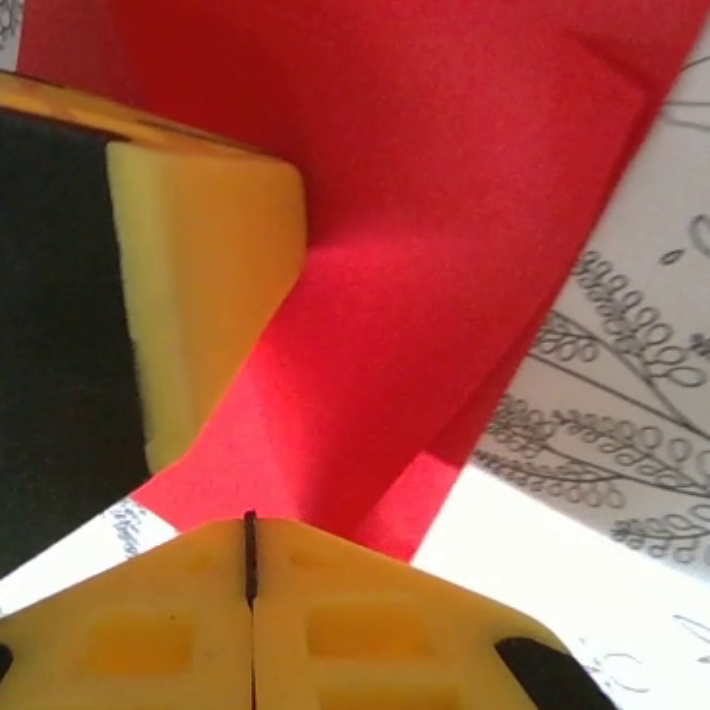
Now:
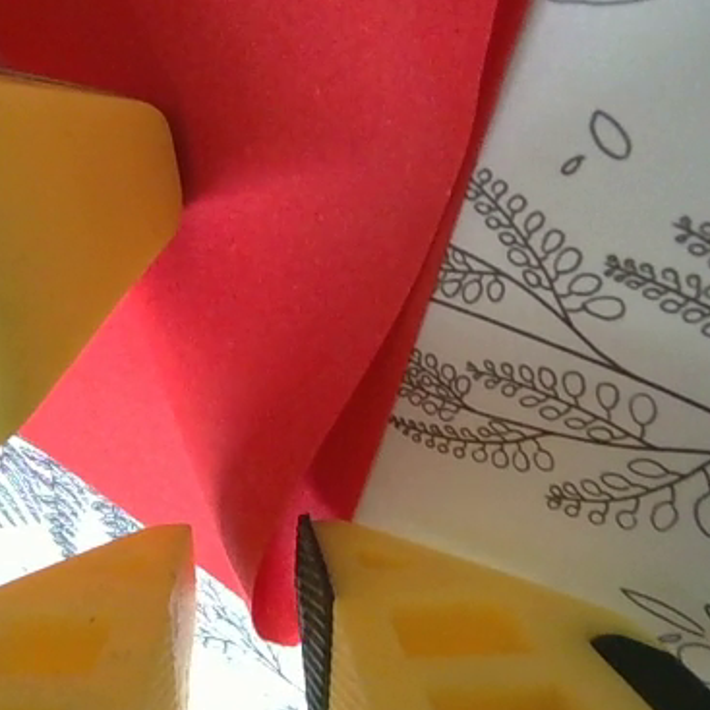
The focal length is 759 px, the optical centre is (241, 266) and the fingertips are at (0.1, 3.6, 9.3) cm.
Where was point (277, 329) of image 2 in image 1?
[379, 368]
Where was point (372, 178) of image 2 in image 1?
[489, 250]
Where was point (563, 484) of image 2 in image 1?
[630, 521]
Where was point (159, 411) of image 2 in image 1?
[244, 434]
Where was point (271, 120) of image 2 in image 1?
[401, 190]
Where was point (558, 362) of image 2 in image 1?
[638, 418]
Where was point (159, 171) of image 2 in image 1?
[294, 223]
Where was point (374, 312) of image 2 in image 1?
[473, 360]
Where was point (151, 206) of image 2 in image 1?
[285, 254]
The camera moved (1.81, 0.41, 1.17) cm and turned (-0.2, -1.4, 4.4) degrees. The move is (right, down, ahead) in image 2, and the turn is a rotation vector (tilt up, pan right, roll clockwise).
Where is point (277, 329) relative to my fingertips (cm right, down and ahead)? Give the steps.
Match in image 1: (379, 368)
Lens distortion: small
Corrected for the turn = (379, 368) rotated by (0.2, 1.4, -4.4) degrees = (406, 354)
Shift in x = 406 - 277 = 129 px
Pixels from centre = 406 - 241 = 165 px
Depth = (focal length * move right - pixels from centre * move ahead) / shift = (759 * 1.81 - 165 * 1.17) / 129 = (1373.79 - 193.05) / 129 = 1180.74 / 129 = 9.2 cm
Right of the camera = (x - centre x) * depth / focal length = (277 - 241) * 9.2 / 759 = 0.4 cm
Down from the camera = (y - centre y) * depth / focal length = (329 - 266) * 9.2 / 759 = 0.8 cm
From the fingertips = (right, down, depth) - fingertips = (0.4, 0.8, 9.2) - (0.1, 3.6, 9.3) = (0.3, -2.8, -0.1) cm
Between the fingers? no
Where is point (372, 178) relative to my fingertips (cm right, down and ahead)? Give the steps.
Match in image 1: (489, 250)
Lens distortion: small
Corrected for the turn = (489, 250) rotated by (0.2, 1.4, -4.4) degrees = (508, 227)
Shift in x = 508 - 372 = 136 px
Pixels from centre = 508 - 241 = 267 px
Depth = (focal length * move right - pixels from centre * move ahead) / shift = (759 * 1.81 - 267 * 1.17) / 136 = (1373.79 - 312.39) / 136 = 1061.4 / 136 = 7.8 cm
Right of the camera = (x - centre x) * depth / focal length = (372 - 241) * 7.8 / 759 = 1.3 cm
Down from the camera = (y - centre y) * depth / focal length = (178 - 266) * 7.8 / 759 = -0.9 cm
From the fingertips = (right, down, depth) - fingertips = (1.3, -0.9, 7.8) - (0.1, 3.6, 9.3) = (1.2, -4.5, -1.5) cm
Between the fingers? no
